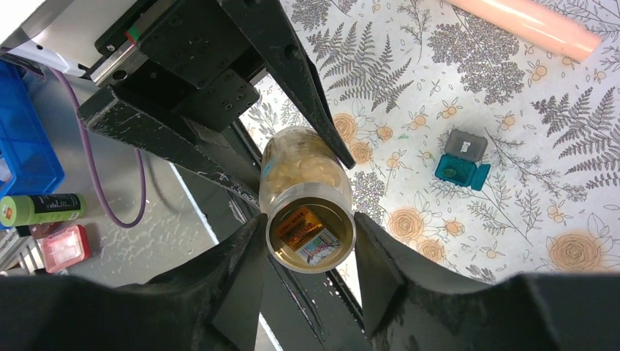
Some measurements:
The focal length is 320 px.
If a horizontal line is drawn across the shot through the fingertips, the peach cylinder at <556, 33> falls above it.
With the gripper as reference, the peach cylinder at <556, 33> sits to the right.
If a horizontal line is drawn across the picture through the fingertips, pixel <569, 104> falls above it.
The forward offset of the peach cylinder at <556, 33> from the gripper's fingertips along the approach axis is 9 inches.
